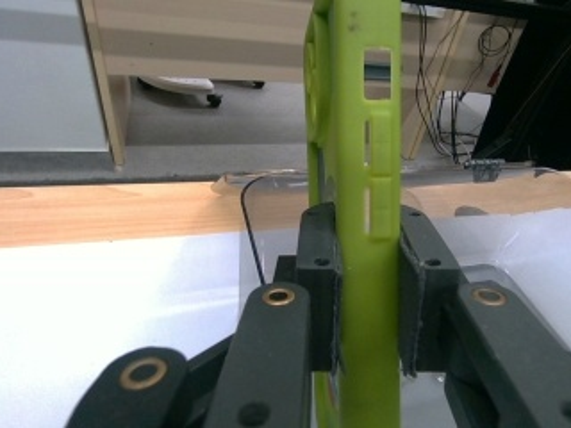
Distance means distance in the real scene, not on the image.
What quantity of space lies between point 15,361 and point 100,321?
0.04 metres

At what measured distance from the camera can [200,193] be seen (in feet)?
1.24

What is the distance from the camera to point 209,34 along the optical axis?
47.77 inches

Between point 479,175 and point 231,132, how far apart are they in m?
1.54

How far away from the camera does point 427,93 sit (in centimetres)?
152.4

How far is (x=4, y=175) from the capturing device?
1.31 m

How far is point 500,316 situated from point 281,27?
1328 millimetres

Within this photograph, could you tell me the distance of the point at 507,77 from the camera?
1.33 meters

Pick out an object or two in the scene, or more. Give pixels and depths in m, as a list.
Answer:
- green phone case (354, 179): 0.086 m

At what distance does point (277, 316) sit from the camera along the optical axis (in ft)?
0.22

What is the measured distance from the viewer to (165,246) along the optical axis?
295mm

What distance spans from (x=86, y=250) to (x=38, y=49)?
1093 mm

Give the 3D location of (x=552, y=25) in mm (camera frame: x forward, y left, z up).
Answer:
(1113, -823, 582)

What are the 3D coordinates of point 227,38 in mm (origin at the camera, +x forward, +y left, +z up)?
(1229, 178, 550)

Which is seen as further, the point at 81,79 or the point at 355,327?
the point at 81,79

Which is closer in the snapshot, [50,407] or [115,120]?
[50,407]

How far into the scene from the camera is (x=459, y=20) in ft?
4.38

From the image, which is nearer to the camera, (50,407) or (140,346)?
(50,407)
